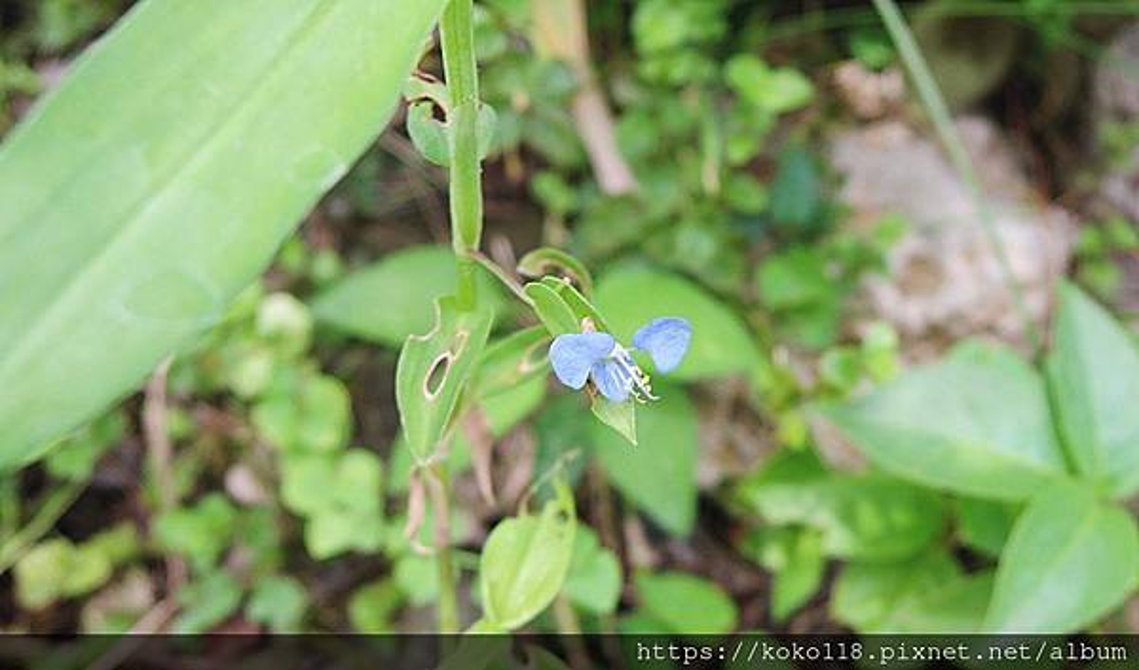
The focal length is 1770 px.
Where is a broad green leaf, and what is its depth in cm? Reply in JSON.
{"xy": [961, 426], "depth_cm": 40.1}
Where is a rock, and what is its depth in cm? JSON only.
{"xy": [952, 232], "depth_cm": 51.0}
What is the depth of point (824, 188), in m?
0.493
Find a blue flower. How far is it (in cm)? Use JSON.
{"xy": [619, 359], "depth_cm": 27.0}
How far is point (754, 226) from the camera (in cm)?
48.0
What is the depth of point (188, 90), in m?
0.260
